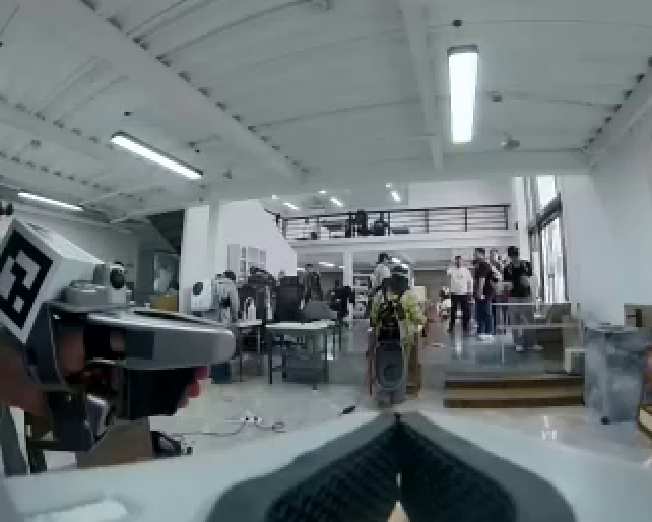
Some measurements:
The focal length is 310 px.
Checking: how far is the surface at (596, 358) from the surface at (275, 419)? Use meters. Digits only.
3.1

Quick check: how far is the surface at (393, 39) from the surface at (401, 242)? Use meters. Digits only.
3.9

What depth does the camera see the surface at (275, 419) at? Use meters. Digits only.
2.9

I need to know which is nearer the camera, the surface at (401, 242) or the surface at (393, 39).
surface at (393, 39)

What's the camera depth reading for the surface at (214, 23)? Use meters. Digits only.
1.9

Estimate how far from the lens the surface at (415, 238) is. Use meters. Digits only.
5.5

